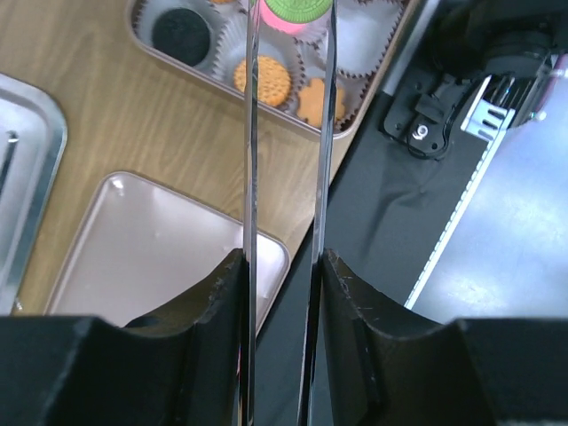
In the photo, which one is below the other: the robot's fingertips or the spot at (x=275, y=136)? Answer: the robot's fingertips
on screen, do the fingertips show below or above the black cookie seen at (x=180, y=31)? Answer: below
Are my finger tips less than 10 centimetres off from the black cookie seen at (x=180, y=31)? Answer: no
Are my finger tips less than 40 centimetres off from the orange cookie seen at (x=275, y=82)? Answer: yes
